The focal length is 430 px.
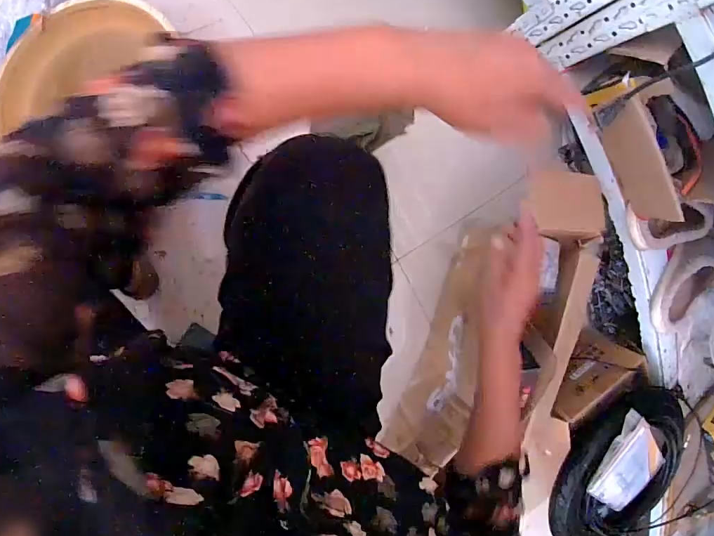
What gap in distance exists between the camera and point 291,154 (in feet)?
1.131

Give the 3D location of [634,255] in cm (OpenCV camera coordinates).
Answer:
(52.1, -2.4, 68.1)

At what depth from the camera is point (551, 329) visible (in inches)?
27.35

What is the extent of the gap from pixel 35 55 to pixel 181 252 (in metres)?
0.465

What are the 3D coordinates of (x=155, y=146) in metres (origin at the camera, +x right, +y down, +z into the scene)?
(-0.095, -0.060, 0.188)

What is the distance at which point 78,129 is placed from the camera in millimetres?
170

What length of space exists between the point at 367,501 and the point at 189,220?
24.96 inches

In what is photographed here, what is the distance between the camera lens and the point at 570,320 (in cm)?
68.8

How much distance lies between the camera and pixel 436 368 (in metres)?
0.788

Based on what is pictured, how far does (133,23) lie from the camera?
58.5 cm

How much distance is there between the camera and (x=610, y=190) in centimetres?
65.4

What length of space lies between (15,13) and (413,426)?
1042mm

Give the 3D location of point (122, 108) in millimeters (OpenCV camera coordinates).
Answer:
(-108, -78, 175)

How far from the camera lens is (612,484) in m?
0.649

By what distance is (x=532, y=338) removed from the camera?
2.277ft
